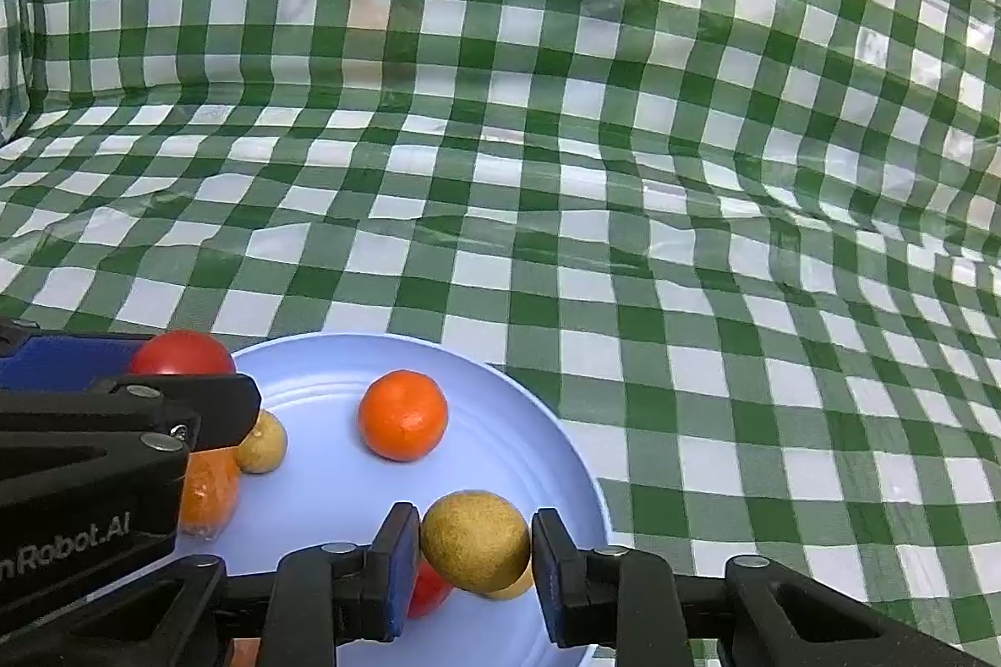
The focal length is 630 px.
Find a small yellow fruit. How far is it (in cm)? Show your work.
Location: (263, 456)
Edges: (248, 473), (279, 422)
Span in pixels = √((279 − 248)² + (473 − 422)²) = 60 px
Real span ≈ 2.4 cm
Depth = focal length × real span / span in pixels = 630 × 2.4 / 60 = 25.2 cm
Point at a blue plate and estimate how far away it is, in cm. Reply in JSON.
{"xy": [329, 491], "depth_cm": 25.3}
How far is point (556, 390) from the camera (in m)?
0.309
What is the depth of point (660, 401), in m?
0.314
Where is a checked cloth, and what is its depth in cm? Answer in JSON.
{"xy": [757, 132], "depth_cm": 48.2}
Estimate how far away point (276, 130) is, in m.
0.455
